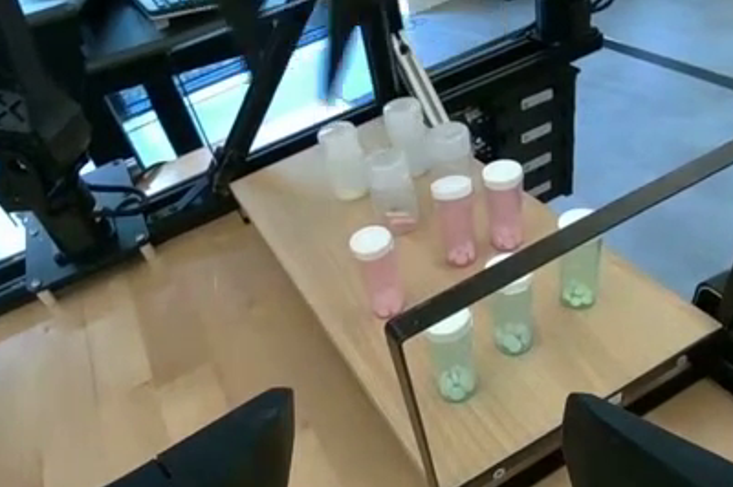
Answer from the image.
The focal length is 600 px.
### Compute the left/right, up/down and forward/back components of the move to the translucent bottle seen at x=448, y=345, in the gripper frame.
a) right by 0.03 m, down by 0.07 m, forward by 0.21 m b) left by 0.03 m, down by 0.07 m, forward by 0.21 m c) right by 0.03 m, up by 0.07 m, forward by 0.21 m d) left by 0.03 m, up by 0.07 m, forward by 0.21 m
a

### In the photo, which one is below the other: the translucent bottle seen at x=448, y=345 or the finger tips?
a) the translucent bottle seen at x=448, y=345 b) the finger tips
b

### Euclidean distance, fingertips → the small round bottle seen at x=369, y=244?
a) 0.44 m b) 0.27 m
b

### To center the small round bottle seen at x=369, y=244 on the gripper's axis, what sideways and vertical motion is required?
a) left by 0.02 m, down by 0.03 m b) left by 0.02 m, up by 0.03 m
a

